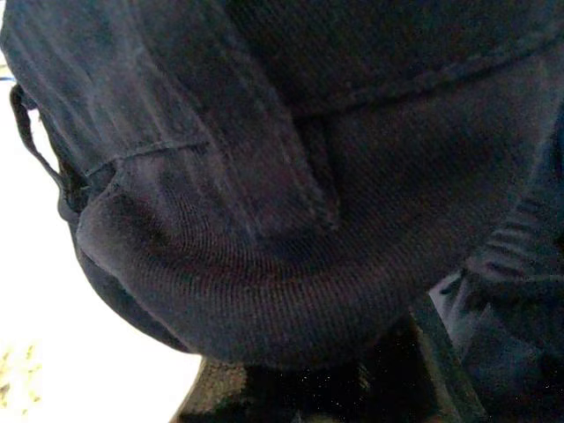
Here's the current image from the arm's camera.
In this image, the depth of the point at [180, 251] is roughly 0.064 m.
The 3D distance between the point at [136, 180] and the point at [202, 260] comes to 0.026 m.
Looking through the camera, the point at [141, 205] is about 0.073 m away.
